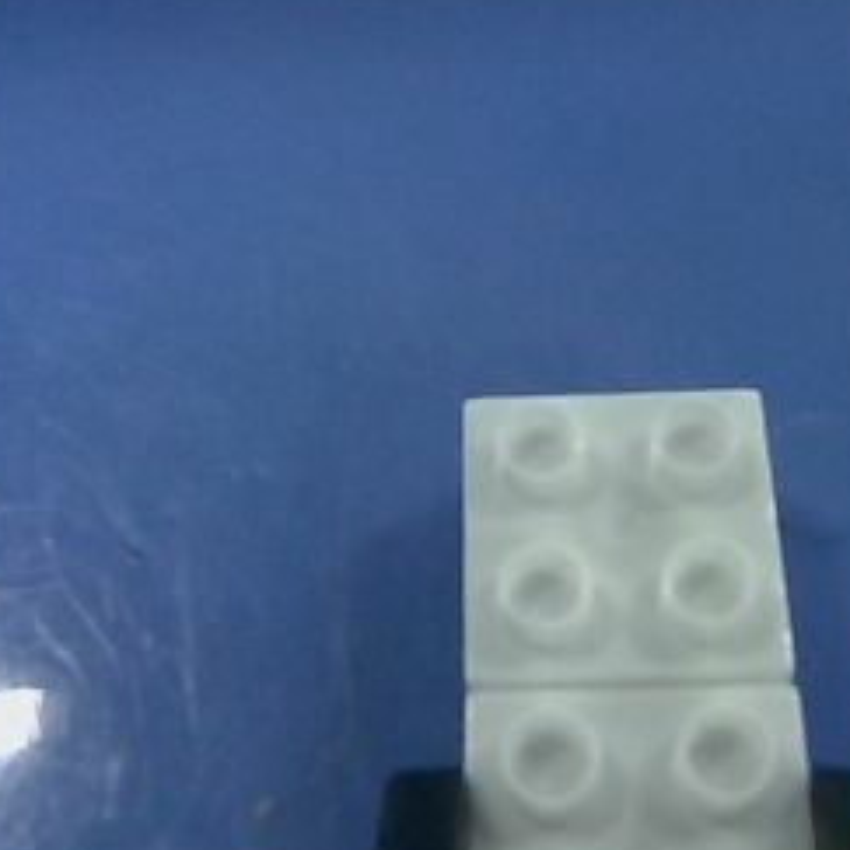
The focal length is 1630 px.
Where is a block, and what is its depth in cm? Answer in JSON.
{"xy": [624, 550], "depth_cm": 16.4}
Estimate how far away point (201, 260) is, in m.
0.211
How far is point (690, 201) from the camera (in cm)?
21.5
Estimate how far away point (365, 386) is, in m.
0.200
